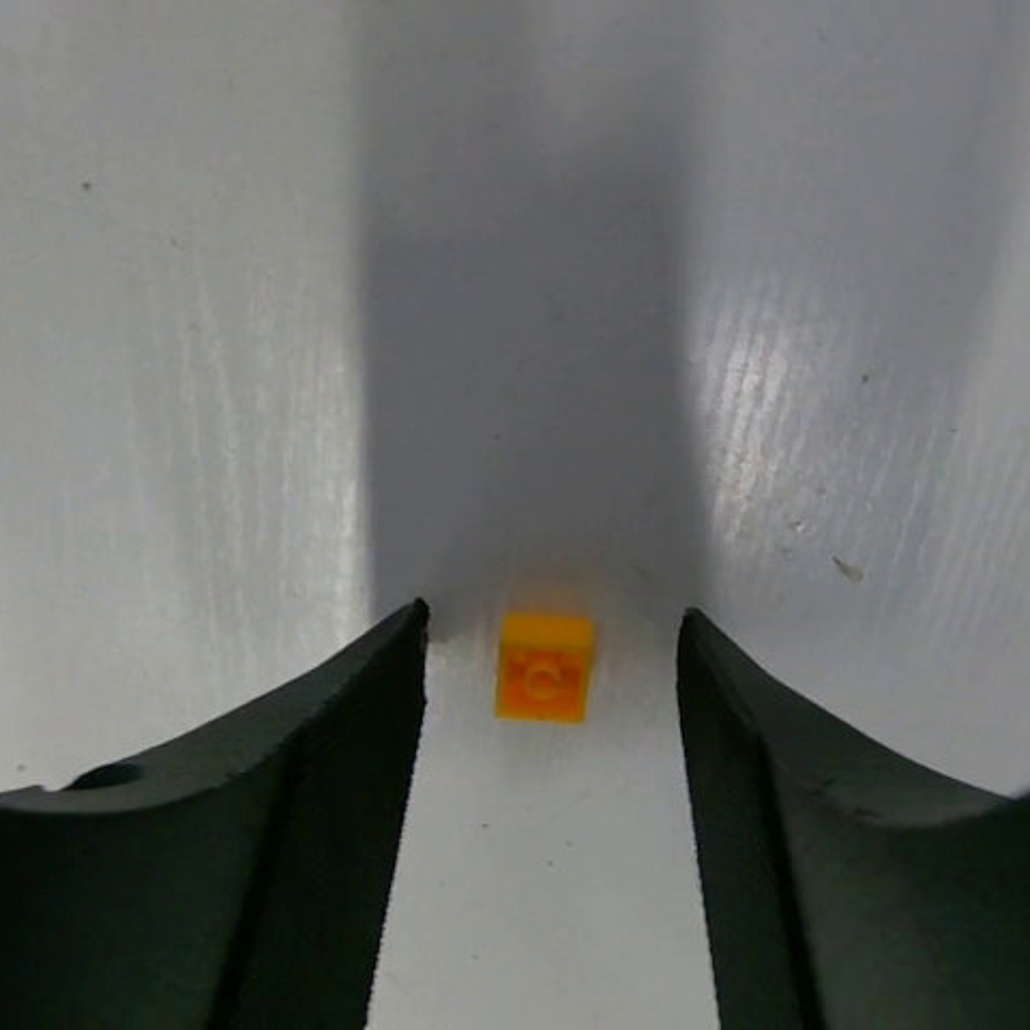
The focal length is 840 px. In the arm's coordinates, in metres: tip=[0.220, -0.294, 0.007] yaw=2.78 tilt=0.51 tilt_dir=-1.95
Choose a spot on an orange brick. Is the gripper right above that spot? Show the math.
Orange brick: pixel (546, 664)
Where the gripper would land: (549, 620)
Error right in the image: about -0.001 m
Error up in the image: about -0.006 m
Image right, in the arm's axes = (cos(yaw), sin(yaw)) = (cos(2.78), sin(2.78)) = (-0.935, 0.354)
Image up, in the arm's axes = (-sin(yaw), cos(yaw)) = (-0.354, -0.935)
Move = error right * image right + error up * image up = -0.001 * (-0.935, 0.354) + (-0.006) * (-0.354, -0.935) = (0.003, 0.005) m
Target = tip + move = (0.220, -0.294) + (0.003, 0.005) = (0.223, -0.289) m
Distance to move = sqrt(0.003^2 + 0.005^2) = 0.006 m
Lined up (within 0.02 m)? 0.006 < 0.02, so yes
